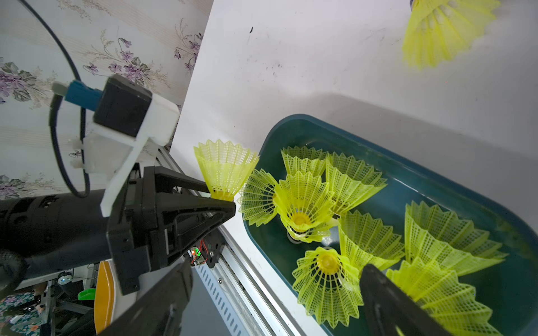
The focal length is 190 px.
### to reach the yellow-green shuttlecock near <227, 162> the gripper should move how much each direction in its frame
Use a full sentence.
For the tool tip to get to the yellow-green shuttlecock near <227, 162>, move it 1.8 inches to the left, 0.1 inches up and 4.6 inches forward.

